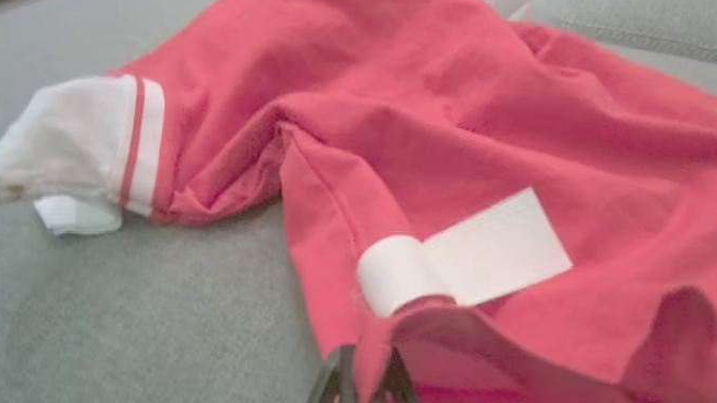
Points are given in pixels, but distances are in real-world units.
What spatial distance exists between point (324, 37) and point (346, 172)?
116mm

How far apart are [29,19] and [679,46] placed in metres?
0.590

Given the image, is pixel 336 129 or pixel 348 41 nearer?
pixel 336 129

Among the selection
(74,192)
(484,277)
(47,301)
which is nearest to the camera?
(484,277)

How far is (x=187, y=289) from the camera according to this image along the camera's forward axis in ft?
0.695

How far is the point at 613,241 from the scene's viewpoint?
20.0cm

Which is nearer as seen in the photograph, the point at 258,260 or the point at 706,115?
the point at 258,260

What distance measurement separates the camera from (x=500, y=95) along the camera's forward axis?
0.257 metres

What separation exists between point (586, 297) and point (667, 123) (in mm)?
106

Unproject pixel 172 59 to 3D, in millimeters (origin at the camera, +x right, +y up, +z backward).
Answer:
(-103, 77, -314)

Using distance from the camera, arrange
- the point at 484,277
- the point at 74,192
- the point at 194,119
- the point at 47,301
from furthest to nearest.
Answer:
the point at 194,119 → the point at 74,192 → the point at 47,301 → the point at 484,277

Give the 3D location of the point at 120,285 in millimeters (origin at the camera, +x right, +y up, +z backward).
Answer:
(-99, -35, -217)

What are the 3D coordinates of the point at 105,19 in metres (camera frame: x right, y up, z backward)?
(-0.214, 0.151, -0.484)

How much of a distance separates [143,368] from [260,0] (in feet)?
0.691

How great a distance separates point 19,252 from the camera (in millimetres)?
238

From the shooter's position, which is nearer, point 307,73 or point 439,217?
point 439,217

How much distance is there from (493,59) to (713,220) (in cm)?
12.2

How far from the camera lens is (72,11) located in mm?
519

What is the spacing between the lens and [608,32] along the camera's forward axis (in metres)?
0.552

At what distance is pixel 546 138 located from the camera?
25.0cm

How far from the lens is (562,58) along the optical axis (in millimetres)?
291

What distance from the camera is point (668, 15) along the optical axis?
21.86 inches
